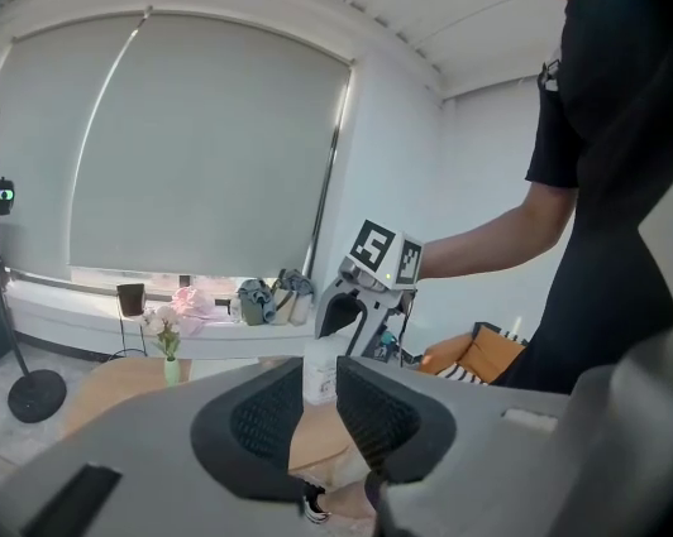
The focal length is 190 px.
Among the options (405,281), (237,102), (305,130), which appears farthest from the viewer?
(305,130)

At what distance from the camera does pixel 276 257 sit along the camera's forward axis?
1402 mm

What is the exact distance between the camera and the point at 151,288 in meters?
1.036

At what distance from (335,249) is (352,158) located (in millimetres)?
661

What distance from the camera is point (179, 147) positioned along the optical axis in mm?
849

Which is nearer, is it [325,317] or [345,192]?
[325,317]

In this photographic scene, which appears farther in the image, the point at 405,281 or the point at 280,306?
the point at 280,306

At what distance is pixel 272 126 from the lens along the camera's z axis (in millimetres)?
1108

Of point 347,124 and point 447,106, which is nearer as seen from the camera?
point 347,124

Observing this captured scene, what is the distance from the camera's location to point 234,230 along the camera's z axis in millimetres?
1191

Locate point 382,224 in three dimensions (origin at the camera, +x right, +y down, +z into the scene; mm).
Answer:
(56, -53, 224)

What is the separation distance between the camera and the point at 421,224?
1744 millimetres

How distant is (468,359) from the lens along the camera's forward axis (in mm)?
1135

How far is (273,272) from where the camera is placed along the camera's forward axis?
1423 millimetres

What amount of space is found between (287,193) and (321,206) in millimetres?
291

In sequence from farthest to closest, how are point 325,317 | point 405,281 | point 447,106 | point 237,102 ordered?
point 447,106
point 237,102
point 325,317
point 405,281

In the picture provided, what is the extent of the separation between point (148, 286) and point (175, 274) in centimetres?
28.5

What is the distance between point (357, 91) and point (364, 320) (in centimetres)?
174.1

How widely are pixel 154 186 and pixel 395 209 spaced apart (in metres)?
1.767

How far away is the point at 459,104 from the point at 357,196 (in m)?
1.678

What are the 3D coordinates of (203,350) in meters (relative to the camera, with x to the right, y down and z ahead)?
(-0.853, 0.545, 1.024)

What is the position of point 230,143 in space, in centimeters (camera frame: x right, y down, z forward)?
(-69.5, -83.2, 101.1)

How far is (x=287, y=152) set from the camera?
1219 millimetres
